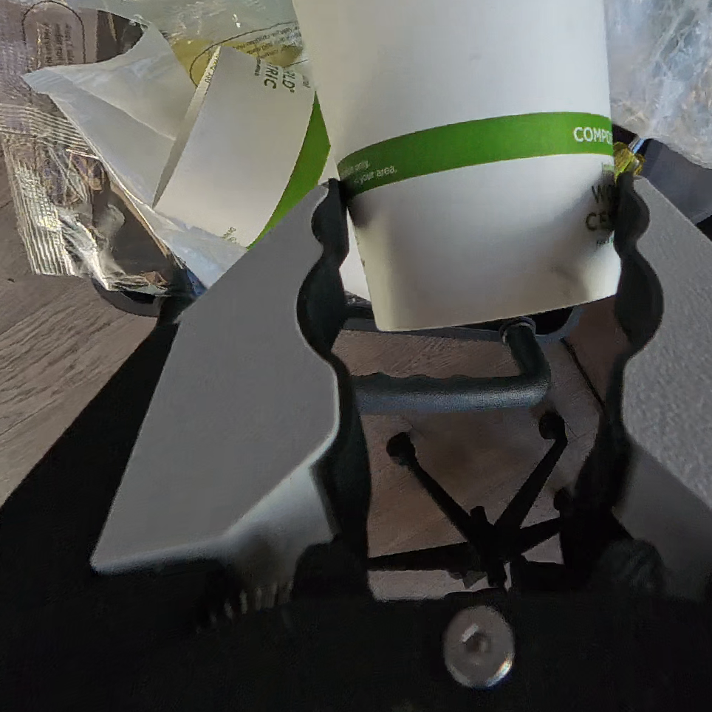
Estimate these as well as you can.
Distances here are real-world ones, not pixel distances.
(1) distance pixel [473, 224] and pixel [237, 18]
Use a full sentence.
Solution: Going straight from pixel [473, 224] to pixel [237, 18] covers 155 millimeters.
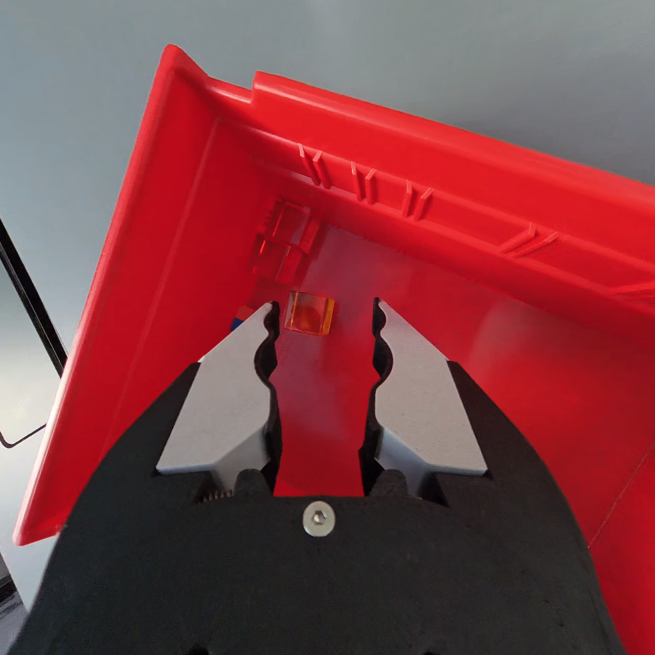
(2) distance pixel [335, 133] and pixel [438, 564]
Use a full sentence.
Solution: Going straight from pixel [335, 133] to pixel [438, 564] covers 118 millimeters.
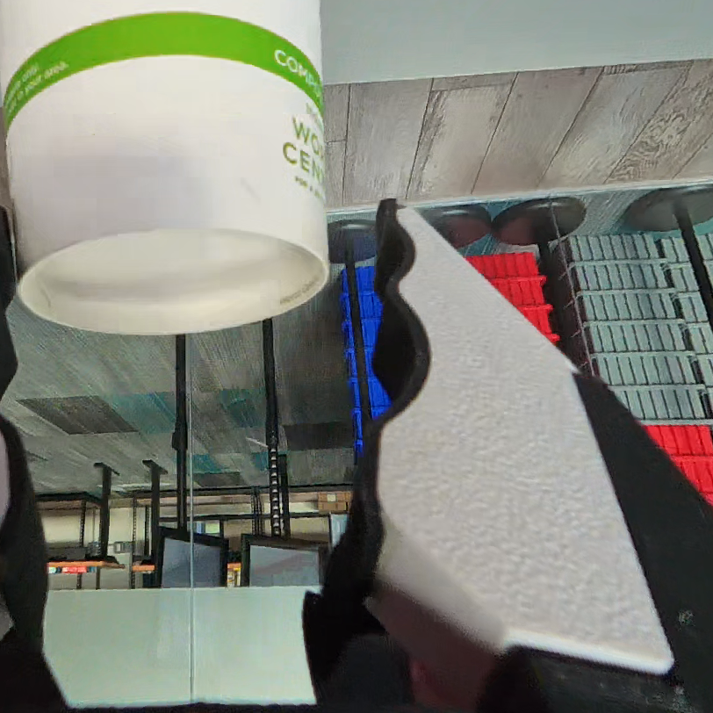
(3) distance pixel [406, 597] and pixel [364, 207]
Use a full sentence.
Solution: Going straight from pixel [406, 597] to pixel [364, 207] covers 1900 millimeters.
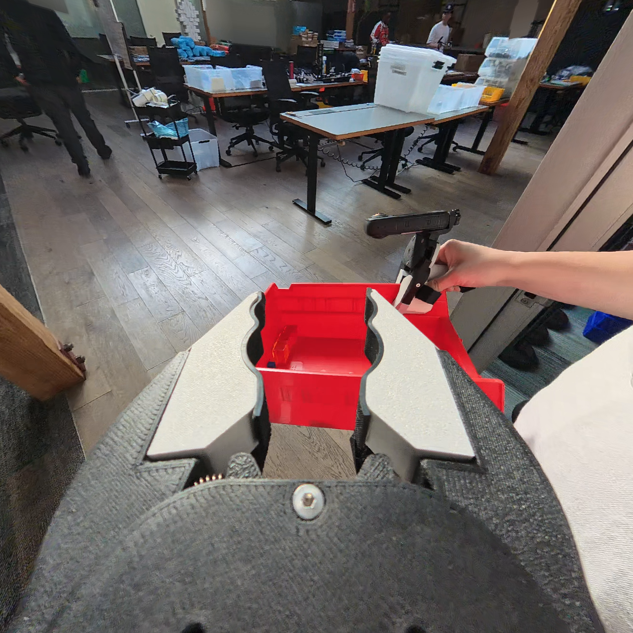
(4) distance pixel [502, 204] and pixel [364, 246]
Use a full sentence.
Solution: Going straight from pixel [502, 204] to pixel [364, 246] covers 1945 millimeters.
